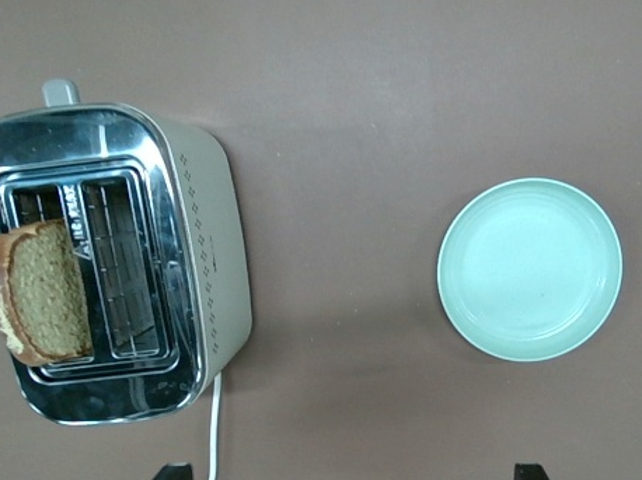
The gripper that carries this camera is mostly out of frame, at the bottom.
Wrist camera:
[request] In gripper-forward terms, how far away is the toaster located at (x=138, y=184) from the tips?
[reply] about 0.249 m
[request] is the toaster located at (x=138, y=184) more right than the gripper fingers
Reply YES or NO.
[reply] NO
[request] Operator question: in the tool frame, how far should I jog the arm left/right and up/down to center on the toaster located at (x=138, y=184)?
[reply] 0.178 m to the left; 0.106 m up
